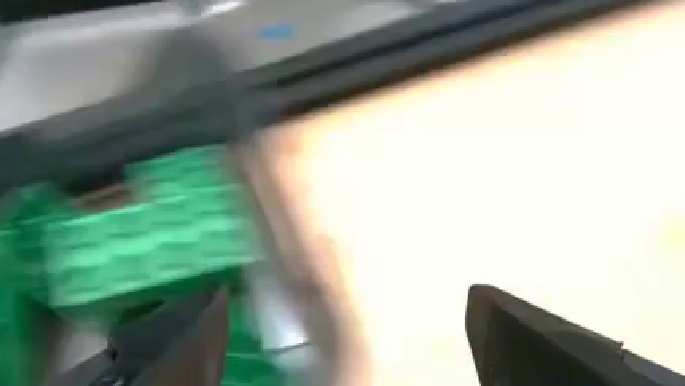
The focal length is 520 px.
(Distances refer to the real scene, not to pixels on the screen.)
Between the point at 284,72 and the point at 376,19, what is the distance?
1.17 m

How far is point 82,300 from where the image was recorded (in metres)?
0.17

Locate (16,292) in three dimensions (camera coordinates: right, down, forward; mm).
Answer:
(-116, 35, 173)

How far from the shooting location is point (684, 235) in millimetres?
244

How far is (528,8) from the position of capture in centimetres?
28.2

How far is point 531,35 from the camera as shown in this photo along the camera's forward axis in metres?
0.29

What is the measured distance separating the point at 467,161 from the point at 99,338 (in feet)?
0.59

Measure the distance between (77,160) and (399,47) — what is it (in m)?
0.16

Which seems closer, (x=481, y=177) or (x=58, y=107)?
(x=481, y=177)

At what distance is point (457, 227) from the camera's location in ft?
0.78

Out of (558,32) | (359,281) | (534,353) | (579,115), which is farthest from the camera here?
(558,32)

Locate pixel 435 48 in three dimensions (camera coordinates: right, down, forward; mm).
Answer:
(46, -72, 266)

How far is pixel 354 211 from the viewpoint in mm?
240

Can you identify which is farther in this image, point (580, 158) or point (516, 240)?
point (580, 158)

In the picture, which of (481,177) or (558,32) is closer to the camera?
(481,177)

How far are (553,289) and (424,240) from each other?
0.06 m

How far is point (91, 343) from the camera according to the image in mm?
192

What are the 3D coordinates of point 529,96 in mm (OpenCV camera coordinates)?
(95, -49, 272)

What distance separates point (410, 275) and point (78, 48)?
4.263 ft

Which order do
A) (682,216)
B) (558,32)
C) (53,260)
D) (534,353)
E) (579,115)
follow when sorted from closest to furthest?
(534,353)
(53,260)
(682,216)
(579,115)
(558,32)

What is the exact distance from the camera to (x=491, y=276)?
0.23 m

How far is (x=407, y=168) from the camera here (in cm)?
25.1

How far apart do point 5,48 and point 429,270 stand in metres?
1.40
